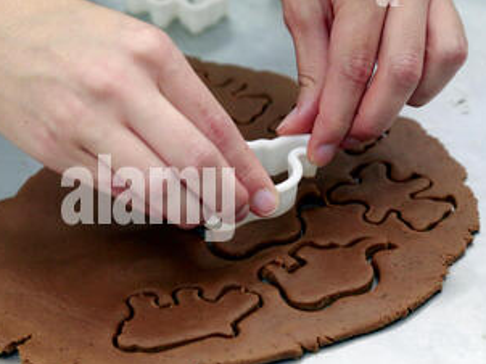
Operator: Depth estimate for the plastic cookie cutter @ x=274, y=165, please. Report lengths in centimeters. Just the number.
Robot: 55.4
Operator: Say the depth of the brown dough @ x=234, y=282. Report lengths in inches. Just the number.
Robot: 20.5
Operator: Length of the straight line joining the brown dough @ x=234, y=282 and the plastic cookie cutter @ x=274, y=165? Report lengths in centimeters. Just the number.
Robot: 6.8
